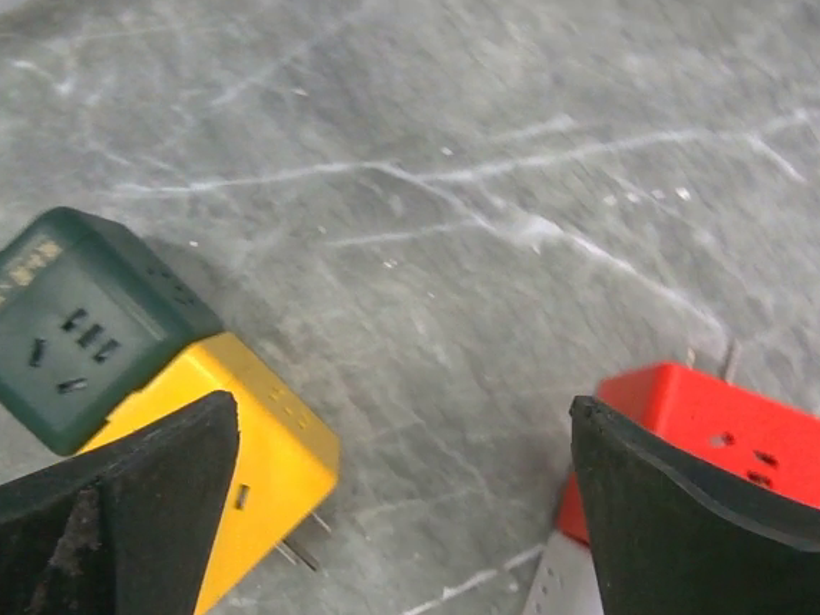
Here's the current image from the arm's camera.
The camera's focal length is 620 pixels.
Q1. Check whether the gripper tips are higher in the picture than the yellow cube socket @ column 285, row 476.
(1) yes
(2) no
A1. (1) yes

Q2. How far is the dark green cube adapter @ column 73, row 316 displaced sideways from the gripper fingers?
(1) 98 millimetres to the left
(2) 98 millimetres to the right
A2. (1) 98 millimetres to the left

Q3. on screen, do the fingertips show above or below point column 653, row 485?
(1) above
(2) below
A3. (1) above

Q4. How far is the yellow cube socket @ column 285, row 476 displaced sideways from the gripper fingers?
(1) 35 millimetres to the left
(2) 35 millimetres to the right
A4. (1) 35 millimetres to the left

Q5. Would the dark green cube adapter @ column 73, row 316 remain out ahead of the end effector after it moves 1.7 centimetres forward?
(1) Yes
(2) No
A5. (1) Yes

